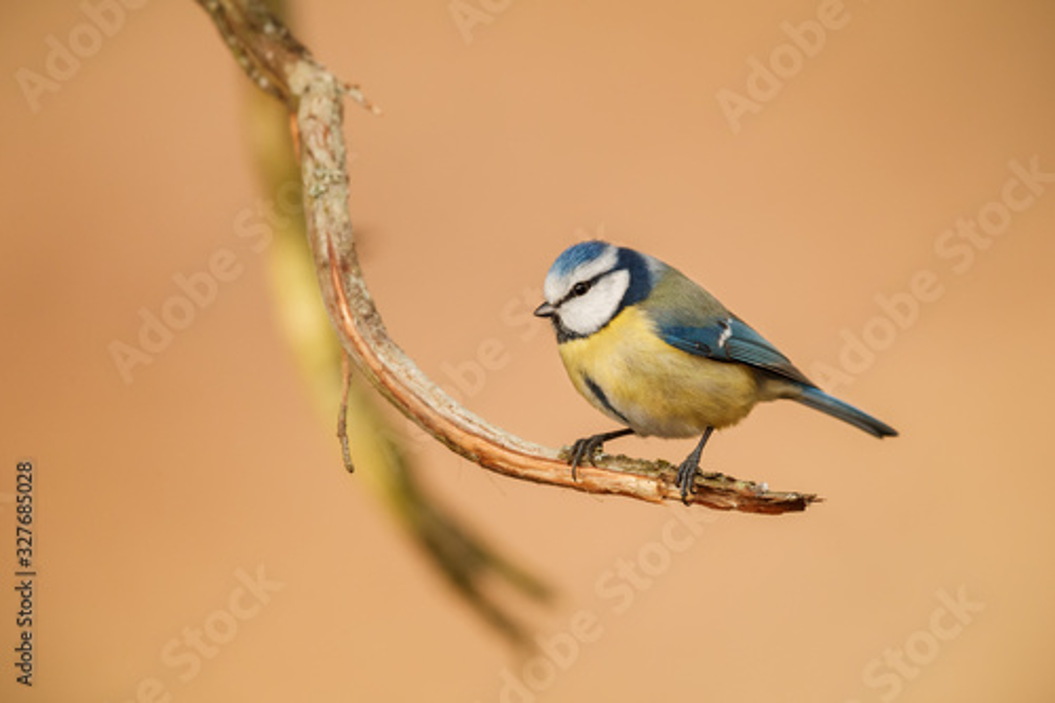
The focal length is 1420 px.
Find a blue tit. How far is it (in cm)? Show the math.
Location: (665, 355)
Edges: (547, 292), (893, 435)
Span in the image = sqrt((893 - 547)**2 + (435 - 292)**2) = 374 px
Physical span ~ 10.5 cm
Depth = focal length * physical span / span in the image = 1420 * 10.5 / 374 = 39.9 cm
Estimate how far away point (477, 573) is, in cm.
41.4
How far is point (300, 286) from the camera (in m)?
0.40
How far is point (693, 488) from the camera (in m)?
0.36
